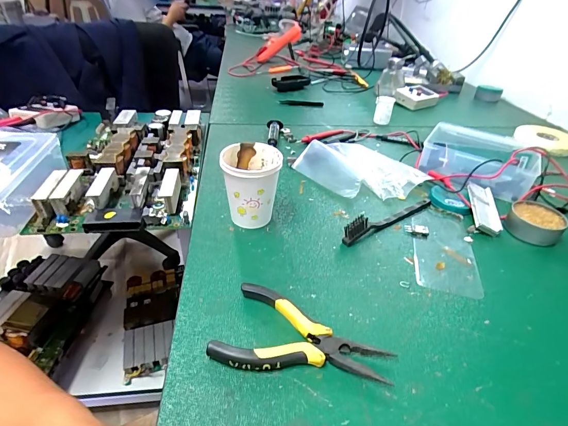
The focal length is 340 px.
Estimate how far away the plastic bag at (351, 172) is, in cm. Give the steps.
Edge pixels: (303, 149), (407, 195)
True size parallel to the image plane ≈ 18.3 cm
Size in the image = √((407 − 303)² + (195 − 149)²) = 114 px
Depth = focal length × true size ÷ size in the image = 340 × 18.3 ÷ 114 = 54.6 cm
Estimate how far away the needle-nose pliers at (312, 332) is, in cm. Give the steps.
Edge pixels: (246, 283), (395, 356)
True size parallel to the image plane ≈ 15.0 cm
Size in the image = √((395 − 246)² + (356 − 283)²) = 166 px
Depth = focal length × true size ÷ size in the image = 340 × 15.0 ÷ 166 = 30.7 cm
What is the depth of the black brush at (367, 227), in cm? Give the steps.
Edge pixels: (342, 242), (429, 200)
True size parallel to the image plane ≈ 12.8 cm
Size in the image = √((429 − 342)² + (242 − 200)²) = 97 px
Depth = focal length × true size ÷ size in the image = 340 × 12.8 ÷ 97 = 44.9 cm
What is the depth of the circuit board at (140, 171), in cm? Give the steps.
Edge pixels: (32, 196), (198, 180)
True size parallel to the image plane ≈ 27.0 cm
Size in the image = √((198 − 32)² + (196 − 180)²) = 167 px
Depth = focal length × true size ÷ size in the image = 340 × 27.0 ÷ 167 = 55.0 cm
